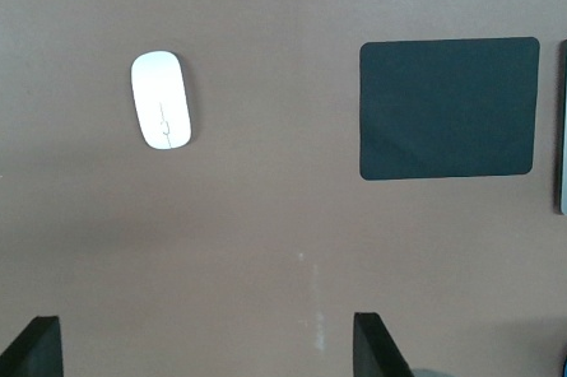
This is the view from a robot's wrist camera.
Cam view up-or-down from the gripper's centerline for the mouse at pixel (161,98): up
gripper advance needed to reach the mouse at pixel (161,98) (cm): 41
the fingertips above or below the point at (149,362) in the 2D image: above
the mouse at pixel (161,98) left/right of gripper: left
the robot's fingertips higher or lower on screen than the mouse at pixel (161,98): lower
